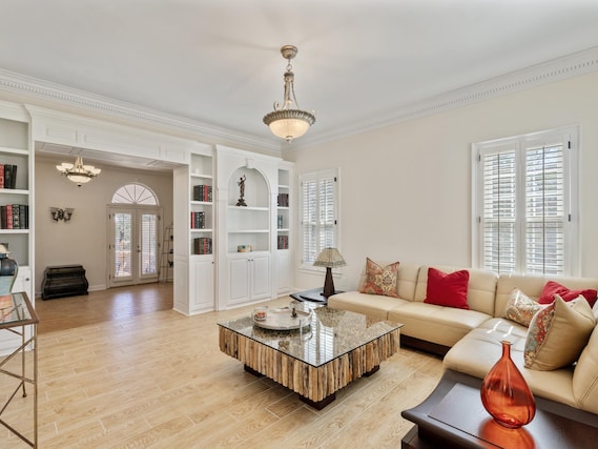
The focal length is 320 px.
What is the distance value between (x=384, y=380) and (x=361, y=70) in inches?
125

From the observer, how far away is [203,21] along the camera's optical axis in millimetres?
2633

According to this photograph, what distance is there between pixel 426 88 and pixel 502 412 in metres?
3.71

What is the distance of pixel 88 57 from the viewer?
10.3 ft

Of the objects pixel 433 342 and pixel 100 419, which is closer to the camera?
pixel 100 419

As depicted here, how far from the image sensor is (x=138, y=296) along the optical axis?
6467mm

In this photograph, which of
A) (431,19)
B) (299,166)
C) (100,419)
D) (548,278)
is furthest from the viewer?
(299,166)

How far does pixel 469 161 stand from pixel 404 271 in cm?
163

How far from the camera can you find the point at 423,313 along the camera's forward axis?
11.5ft

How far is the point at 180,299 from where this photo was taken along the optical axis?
5.21 m

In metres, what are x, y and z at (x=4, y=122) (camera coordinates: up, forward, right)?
(1.18, 3.54, -3.40)

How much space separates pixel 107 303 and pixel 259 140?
417cm

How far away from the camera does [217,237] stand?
5.26 metres

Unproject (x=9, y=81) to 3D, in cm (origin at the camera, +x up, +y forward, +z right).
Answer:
(161, 345, -325)

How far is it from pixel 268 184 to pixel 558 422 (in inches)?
198

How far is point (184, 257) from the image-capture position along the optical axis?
5105 mm

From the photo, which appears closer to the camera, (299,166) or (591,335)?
(591,335)

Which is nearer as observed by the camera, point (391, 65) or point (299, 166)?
point (391, 65)

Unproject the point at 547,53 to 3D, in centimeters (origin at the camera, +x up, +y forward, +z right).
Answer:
(172, 327, 248)

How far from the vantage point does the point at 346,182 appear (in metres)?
5.41

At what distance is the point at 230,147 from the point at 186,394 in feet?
13.2

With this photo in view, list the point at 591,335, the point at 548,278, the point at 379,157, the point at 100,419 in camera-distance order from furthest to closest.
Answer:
the point at 379,157
the point at 548,278
the point at 100,419
the point at 591,335

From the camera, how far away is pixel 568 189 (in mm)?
3403
